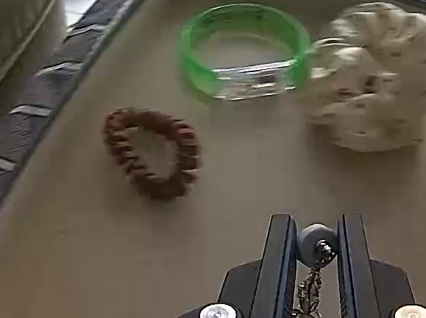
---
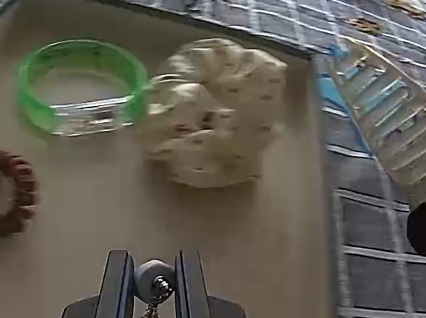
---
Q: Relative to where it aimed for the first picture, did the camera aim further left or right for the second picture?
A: right
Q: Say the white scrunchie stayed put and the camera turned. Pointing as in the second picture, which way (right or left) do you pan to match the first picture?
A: left
